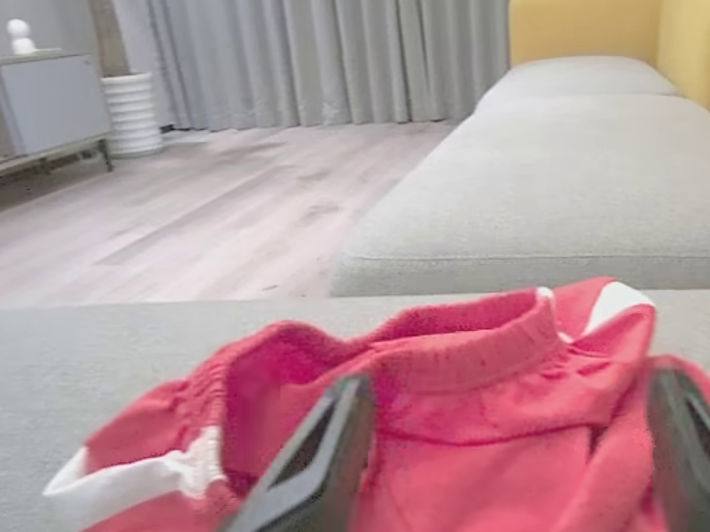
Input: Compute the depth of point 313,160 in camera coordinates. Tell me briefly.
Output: Point 313,160 sits about 3.04m away.
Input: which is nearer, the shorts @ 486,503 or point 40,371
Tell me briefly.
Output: The shorts @ 486,503 is nearer.
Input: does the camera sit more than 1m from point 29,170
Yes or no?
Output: yes
